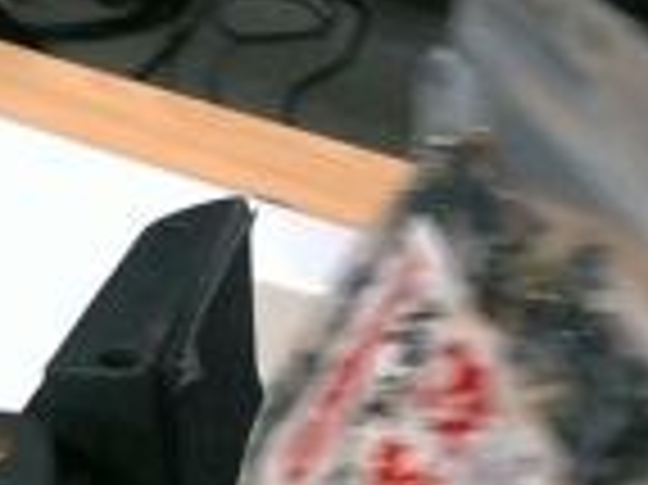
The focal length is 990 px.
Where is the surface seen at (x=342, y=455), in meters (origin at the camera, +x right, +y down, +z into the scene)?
(0.005, 0.052, 0.239)

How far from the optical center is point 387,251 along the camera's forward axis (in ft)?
0.829

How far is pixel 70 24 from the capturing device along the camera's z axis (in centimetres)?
176.0

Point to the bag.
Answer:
(459,469)

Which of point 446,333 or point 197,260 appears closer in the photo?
point 197,260

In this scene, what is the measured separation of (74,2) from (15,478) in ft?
6.059

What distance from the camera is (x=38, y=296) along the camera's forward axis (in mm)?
438

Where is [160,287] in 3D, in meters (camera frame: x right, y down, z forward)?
(-0.014, 0.004, 0.086)

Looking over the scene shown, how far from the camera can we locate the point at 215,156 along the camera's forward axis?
540mm

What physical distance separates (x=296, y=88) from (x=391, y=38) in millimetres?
236

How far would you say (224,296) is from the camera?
91 mm

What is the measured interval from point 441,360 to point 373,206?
0.976 feet

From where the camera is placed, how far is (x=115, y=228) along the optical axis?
47.0 centimetres

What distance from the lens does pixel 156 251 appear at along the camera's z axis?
9.4 cm

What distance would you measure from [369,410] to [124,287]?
6.08 inches

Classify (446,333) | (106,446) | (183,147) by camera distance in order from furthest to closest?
(183,147) → (446,333) → (106,446)

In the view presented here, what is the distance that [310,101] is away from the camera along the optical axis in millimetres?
1618
